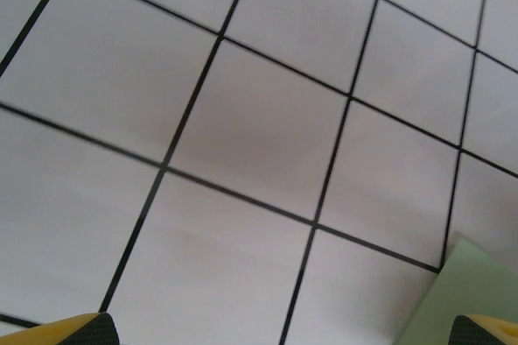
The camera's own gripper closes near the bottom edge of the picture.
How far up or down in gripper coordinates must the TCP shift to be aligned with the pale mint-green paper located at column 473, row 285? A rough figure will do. 0.09 meters down.
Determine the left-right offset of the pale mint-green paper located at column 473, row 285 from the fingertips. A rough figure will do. 0.14 meters to the right.
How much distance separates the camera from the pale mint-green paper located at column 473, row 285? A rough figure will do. Approximately 0.25 meters.
